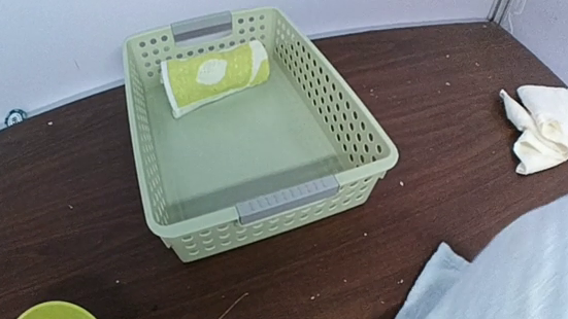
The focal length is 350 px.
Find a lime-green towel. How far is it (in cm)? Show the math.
Pixel: (197, 80)
Edges: (166, 90), (267, 57)
Size in the image = √((267 − 166)² + (90 − 57)²) = 106 px
Real size ≈ 12.8 cm
Depth = focal length × real size ÷ size in the image = 350 × 12.8 ÷ 106 = 42.3 cm
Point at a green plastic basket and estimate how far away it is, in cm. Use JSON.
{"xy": [270, 160], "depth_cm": 37.5}
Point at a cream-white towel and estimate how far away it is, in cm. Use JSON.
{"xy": [549, 123], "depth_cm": 36.4}
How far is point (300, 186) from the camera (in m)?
0.26
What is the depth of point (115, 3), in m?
0.39
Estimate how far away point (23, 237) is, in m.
0.32
